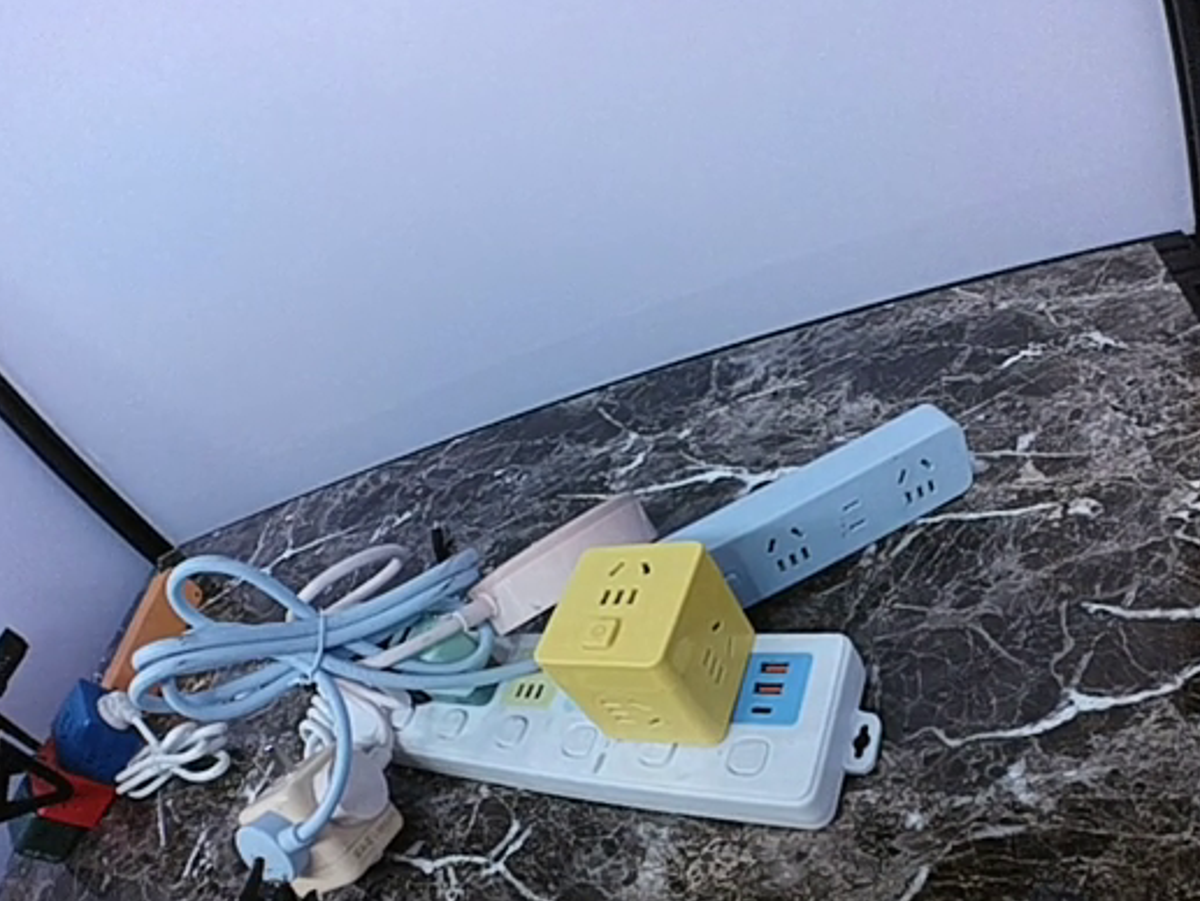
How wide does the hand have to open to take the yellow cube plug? About 3.2 in.
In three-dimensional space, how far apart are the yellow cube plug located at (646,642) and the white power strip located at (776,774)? About 2.8 in.
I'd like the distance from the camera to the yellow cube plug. About 11.2 in.
